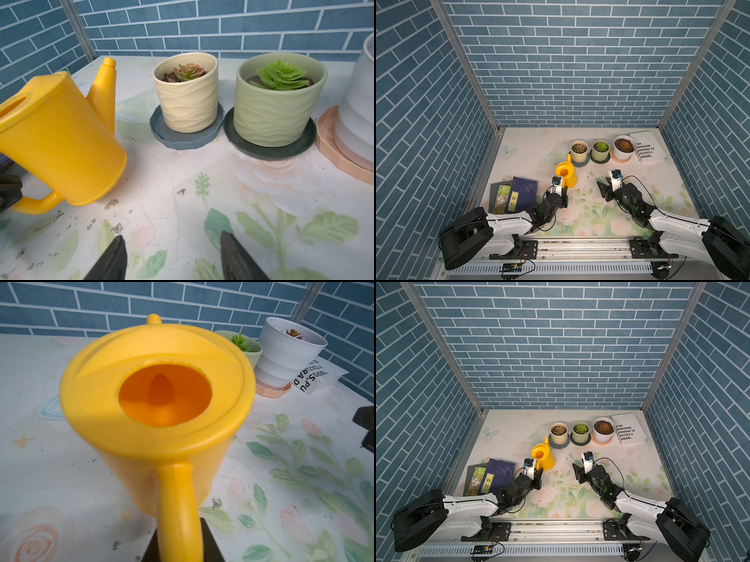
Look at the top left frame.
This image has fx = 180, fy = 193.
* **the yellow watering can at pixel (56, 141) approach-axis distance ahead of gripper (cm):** 8
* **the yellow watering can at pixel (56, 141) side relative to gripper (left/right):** left
